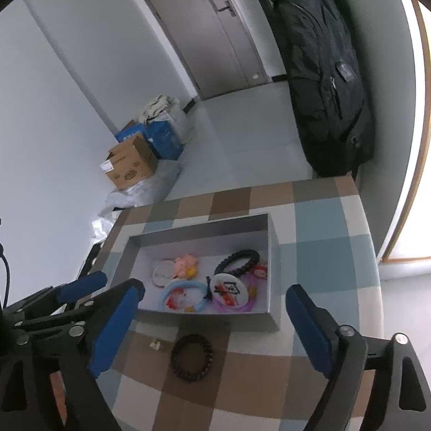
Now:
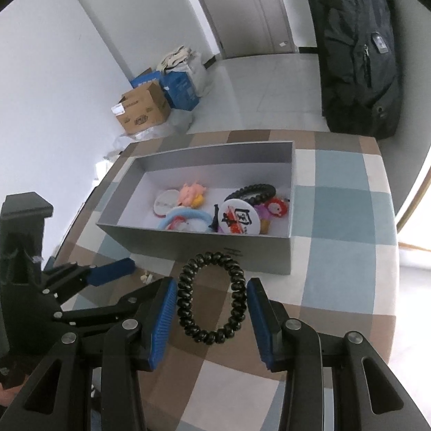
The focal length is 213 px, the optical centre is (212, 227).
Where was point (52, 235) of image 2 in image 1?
hidden
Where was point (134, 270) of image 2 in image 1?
[143, 339]
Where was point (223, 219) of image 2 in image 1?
[215, 291]
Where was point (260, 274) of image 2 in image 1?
[251, 333]
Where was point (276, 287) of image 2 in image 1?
[267, 344]
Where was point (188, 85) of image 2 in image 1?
[172, 134]
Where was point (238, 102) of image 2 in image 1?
[221, 145]
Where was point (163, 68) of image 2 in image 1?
[145, 119]
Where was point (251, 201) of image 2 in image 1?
[237, 273]
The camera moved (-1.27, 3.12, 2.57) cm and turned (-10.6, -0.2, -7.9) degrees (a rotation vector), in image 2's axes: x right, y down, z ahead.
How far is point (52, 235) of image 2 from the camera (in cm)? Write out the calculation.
Match in image 1: hidden, so can't triangulate
Estimated depth ≈ 85.1 cm
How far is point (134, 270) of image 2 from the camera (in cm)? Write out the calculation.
Match in image 1: (143, 339)
Lens distortion: too large to triangulate
Estimated depth ≈ 22.0 cm
